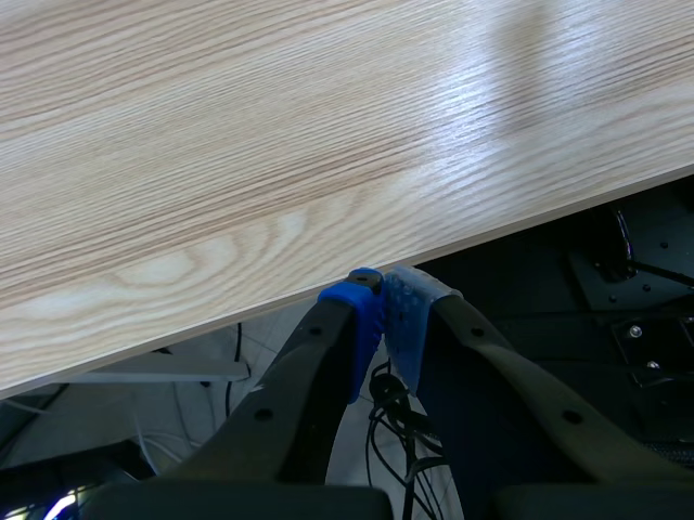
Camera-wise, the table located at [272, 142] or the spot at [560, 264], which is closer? The table located at [272, 142] and the spot at [560, 264] differ in depth, and the closer of them is the table located at [272, 142].
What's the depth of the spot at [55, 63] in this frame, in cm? In this image, the depth of the spot at [55, 63] is roughly 22.2 centimetres.
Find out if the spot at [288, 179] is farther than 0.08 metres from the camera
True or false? True
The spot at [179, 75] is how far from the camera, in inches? The distance between the lens and the spot at [179, 75] is 8.3 inches.
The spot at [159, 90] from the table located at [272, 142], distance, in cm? distance from the spot at [159, 90] to the table located at [272, 142] is roughly 6.8 centimetres
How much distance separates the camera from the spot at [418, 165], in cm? The distance from the camera to the spot at [418, 165] is 18.3 centimetres.
